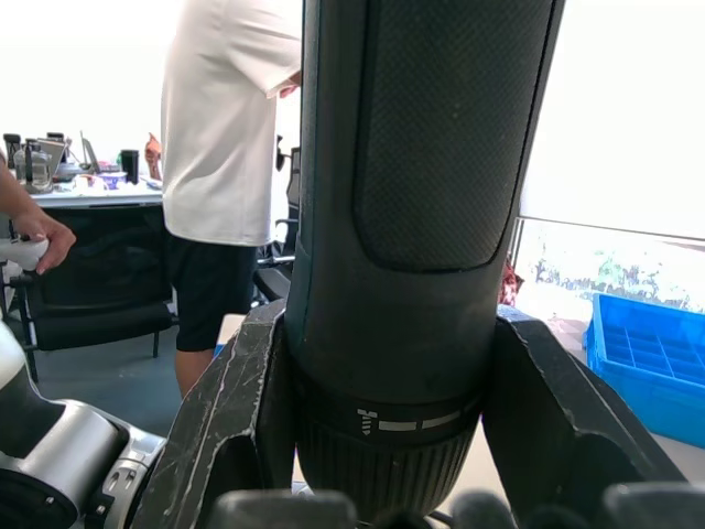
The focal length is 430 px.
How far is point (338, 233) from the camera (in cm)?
6.3
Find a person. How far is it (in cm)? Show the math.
Location: (232, 132)
Opposite edges: (163, 184), (270, 205)
Apparent size = √((270 − 163)² + (205 − 184)²) = 109 px
Real size ≈ 24.6 cm
Distance = focal length × real size ÷ apparent size = 430 × 24.6 ÷ 109 = 97.0 cm
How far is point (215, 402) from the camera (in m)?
0.062
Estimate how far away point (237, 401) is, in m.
0.061
